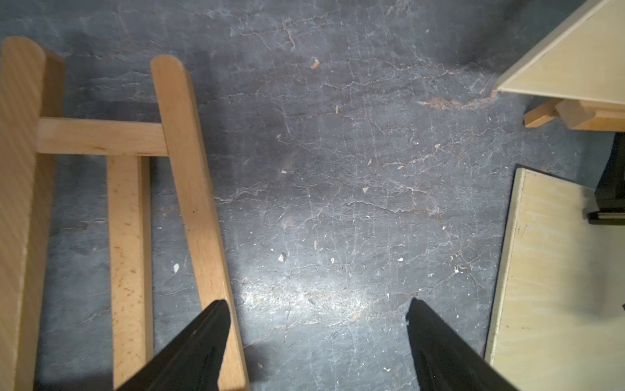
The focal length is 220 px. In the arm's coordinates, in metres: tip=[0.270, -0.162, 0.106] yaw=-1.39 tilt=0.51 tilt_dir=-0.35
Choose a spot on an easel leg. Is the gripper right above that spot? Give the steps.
Easel leg: at (170, 74)
Where the gripper would land: (285, 250)
Offset right in the picture ≈ -0.073 m
Offset up in the picture ≈ 0.113 m
Picture right, in the arm's axes = (cos(yaw), sin(yaw)) = (cos(-1.39), sin(-1.39)) = (0.180, -0.984)
Picture up, in the arm's axes = (-sin(yaw), cos(yaw)) = (0.984, 0.180)
Move = offset right * picture right + offset up * picture up = -0.073 * (0.180, -0.984) + 0.113 * (0.984, 0.180) = (0.098, 0.092) m
Goal = tip + move = (0.270, -0.162) + (0.098, 0.092) = (0.368, -0.070) m
Length of the move = sqrt(0.098^2 + 0.092^2) = 0.134 m
Lined up (within 0.02 m)? 0.134 >= 0.02, so no
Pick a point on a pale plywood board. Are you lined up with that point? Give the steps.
Pale plywood board: at (556, 336)
Where the gripper would land: (285, 250)
Offset right in the picture ≈ 0.326 m
Offset up in the picture ≈ -0.121 m
Picture right, in the arm's axes = (cos(yaw), sin(yaw)) = (cos(-1.39), sin(-1.39)) = (0.180, -0.984)
Picture up, in the arm's axes = (-sin(yaw), cos(yaw)) = (0.984, 0.180)
Move = offset right * picture right + offset up * picture up = 0.326 * (0.180, -0.984) + (-0.121) * (0.984, 0.180) = (-0.060, -0.343) m
Goal = tip + move = (0.270, -0.162) + (-0.060, -0.343) = (0.210, -0.505) m
Length of the move = sqrt((-0.060)^2 + (-0.343)^2) = 0.348 m
Lined up (within 0.02 m)? 0.348 >= 0.02, so no
